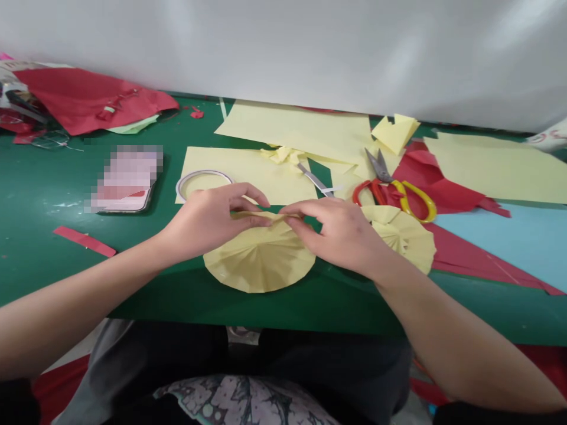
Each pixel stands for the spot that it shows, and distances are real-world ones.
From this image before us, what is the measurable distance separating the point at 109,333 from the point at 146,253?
0.224 m

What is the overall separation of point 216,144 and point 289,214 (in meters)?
0.235

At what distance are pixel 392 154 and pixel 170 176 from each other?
402mm

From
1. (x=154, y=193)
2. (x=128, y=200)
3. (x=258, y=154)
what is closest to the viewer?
(x=128, y=200)

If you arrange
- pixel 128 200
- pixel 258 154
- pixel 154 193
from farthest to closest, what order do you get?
pixel 258 154 → pixel 154 193 → pixel 128 200

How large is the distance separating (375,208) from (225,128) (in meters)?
0.301

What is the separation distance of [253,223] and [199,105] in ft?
1.291

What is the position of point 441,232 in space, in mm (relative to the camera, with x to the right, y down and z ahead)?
(224, 39, 322)

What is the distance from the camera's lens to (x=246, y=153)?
324 millimetres

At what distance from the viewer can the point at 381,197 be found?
32.8 cm

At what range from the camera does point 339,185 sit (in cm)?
33.4

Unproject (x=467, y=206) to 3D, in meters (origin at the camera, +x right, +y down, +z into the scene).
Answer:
(0.276, -0.013, 0.347)

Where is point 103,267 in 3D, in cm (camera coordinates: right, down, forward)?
(-13.7, 5.7, 12.5)

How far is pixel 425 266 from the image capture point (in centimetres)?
26.4

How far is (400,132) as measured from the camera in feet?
1.276

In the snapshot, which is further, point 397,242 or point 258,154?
point 258,154

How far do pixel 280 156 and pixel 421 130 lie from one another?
34.0cm

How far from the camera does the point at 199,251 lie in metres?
0.145

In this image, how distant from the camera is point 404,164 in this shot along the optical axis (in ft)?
1.287

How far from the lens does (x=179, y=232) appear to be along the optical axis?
13.7cm

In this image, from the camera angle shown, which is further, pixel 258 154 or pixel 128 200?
pixel 258 154

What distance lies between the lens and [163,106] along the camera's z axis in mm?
330
